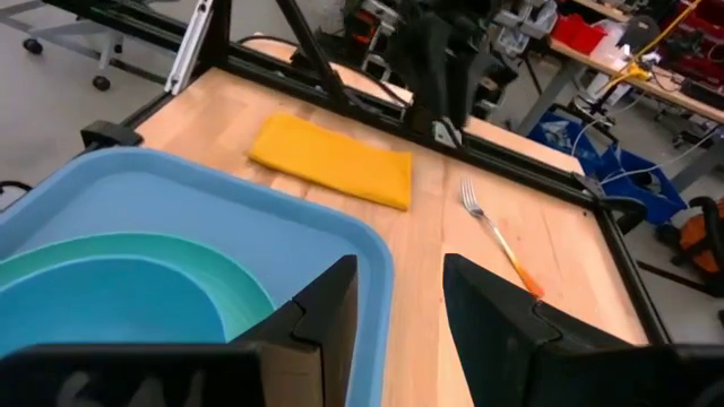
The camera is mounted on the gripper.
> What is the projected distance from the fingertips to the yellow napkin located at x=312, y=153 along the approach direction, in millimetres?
Roughly 413 millimetres.
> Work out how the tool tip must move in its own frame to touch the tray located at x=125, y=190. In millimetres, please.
The hand-frame displacement from the fingertips to the tray located at x=125, y=190 is 264 millimetres to the left, 64 millimetres down and 269 millimetres forward.
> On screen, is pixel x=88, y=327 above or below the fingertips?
Pixel x=88, y=327 appears below the fingertips in the shot.
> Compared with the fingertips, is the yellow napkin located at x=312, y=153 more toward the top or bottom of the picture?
The yellow napkin located at x=312, y=153 is nearer the top of the picture than the fingertips.
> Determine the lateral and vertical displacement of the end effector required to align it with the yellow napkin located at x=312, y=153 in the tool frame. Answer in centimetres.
It's 8 centimetres to the left and 6 centimetres down.
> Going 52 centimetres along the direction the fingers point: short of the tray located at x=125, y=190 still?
No
